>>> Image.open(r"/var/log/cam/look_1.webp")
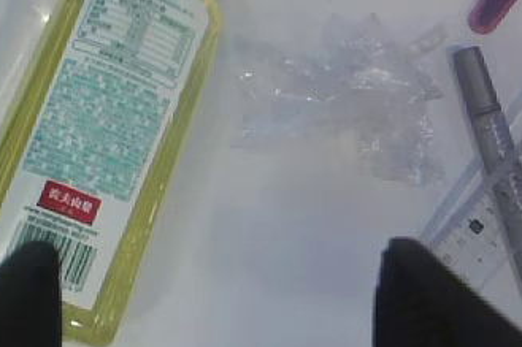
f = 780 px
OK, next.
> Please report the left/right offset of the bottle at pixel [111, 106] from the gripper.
left by 3.4 cm
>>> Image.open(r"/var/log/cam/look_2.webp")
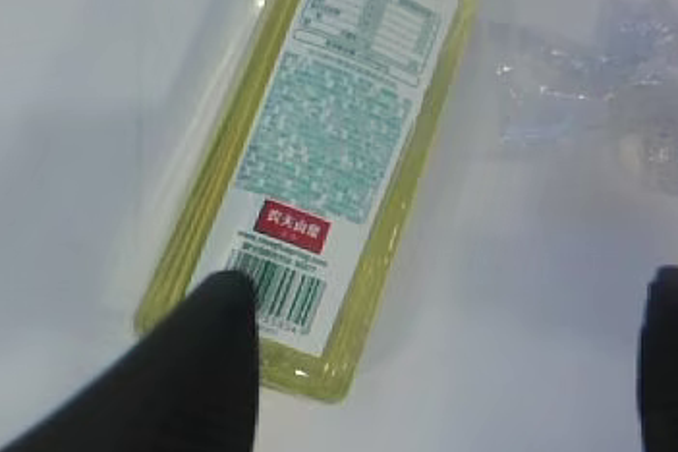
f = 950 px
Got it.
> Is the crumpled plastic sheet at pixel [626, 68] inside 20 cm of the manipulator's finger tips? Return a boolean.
false
